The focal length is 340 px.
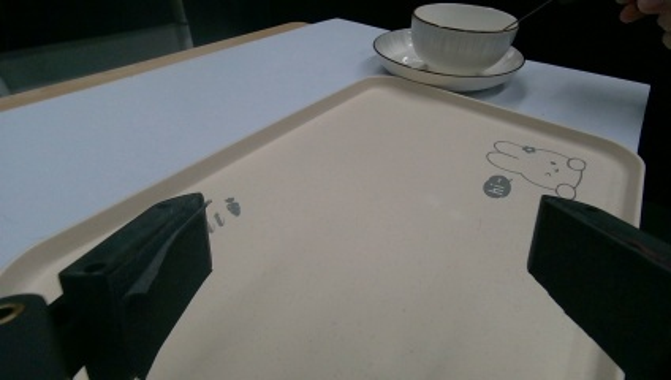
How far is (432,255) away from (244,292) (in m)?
0.125

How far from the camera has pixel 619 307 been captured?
0.068 meters

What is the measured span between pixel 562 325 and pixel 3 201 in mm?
392

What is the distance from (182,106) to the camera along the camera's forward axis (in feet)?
1.280

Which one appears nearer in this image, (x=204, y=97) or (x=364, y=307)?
(x=364, y=307)

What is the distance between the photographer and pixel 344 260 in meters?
0.227

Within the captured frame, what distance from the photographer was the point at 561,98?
0.452m

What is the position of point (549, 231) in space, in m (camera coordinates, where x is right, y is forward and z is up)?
(0.053, 0.084, -0.010)

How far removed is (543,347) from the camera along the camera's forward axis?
18.6 centimetres

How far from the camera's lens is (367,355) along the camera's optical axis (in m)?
0.179

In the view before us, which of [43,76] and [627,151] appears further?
[43,76]

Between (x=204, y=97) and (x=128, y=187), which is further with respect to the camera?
(x=204, y=97)

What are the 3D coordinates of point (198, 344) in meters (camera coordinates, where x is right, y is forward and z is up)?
(-0.072, 0.179, -0.081)

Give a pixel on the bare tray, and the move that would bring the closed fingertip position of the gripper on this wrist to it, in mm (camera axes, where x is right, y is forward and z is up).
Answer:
[380,143], offset (35, 229, 54)

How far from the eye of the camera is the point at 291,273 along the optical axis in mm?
217

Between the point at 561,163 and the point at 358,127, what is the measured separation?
0.657 ft

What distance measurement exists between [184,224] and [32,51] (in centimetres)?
141.5

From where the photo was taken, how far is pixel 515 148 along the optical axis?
34.6 cm
